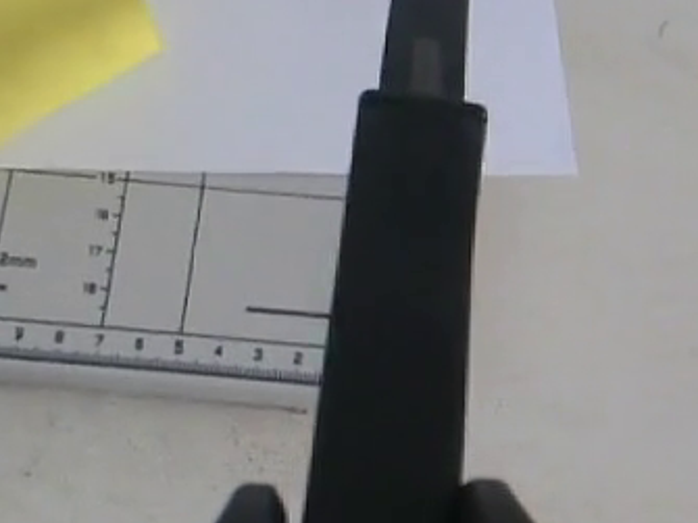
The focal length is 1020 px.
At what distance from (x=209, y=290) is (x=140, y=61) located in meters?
0.067

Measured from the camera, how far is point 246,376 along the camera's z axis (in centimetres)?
25.6

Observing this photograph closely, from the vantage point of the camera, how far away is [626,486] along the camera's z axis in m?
0.282

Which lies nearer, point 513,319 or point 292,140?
point 292,140

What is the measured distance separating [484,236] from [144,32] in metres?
0.112

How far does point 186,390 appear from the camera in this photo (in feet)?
0.878

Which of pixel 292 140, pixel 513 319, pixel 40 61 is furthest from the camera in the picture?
pixel 513 319

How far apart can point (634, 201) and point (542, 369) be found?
0.192ft

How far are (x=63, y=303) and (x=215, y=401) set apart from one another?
0.049 metres

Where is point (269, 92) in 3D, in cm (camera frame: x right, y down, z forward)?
(-2.1, -4.5, 27.7)

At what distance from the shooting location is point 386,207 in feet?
0.375

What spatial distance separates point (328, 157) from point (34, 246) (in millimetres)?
79

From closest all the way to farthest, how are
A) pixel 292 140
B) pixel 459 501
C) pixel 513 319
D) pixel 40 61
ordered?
pixel 459 501
pixel 40 61
pixel 292 140
pixel 513 319

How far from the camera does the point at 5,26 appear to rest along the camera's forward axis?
0.233m

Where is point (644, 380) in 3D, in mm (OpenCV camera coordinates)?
(84, 34, 290)

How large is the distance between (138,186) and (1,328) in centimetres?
5.0

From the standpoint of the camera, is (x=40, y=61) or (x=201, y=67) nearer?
(x=40, y=61)

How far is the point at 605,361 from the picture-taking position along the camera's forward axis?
29.2 centimetres

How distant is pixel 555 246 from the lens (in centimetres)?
30.1

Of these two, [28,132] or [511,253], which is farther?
[511,253]

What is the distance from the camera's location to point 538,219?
304mm

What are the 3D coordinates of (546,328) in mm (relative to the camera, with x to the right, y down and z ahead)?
(57, 19, 295)

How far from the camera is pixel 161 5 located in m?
0.285
